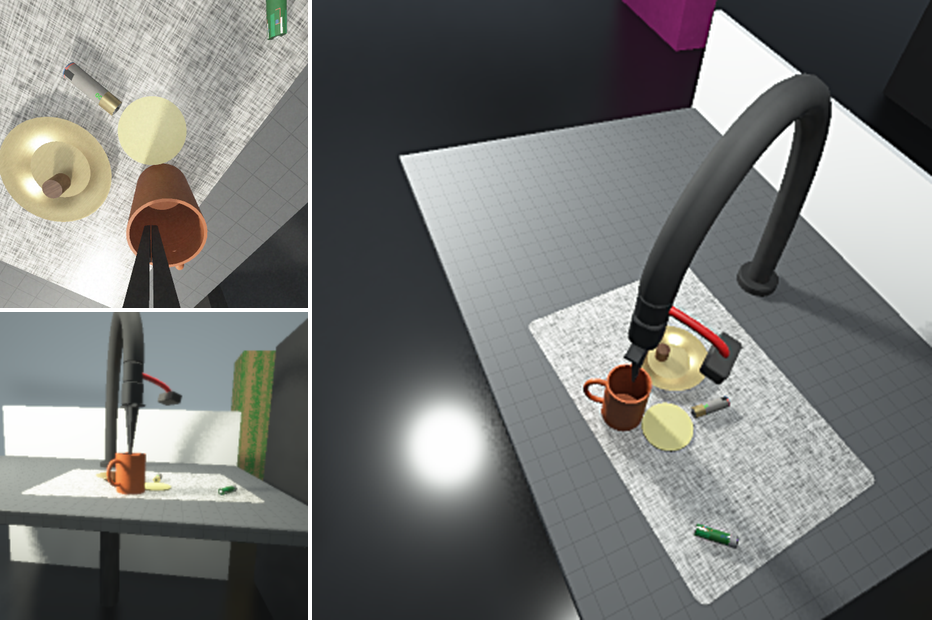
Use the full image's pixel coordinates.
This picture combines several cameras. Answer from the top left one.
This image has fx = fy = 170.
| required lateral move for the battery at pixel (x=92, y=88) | left |
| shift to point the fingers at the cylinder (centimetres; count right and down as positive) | -12, -1 |
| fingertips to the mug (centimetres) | 8 |
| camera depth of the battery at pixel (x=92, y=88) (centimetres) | 20 |
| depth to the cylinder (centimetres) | 22 |
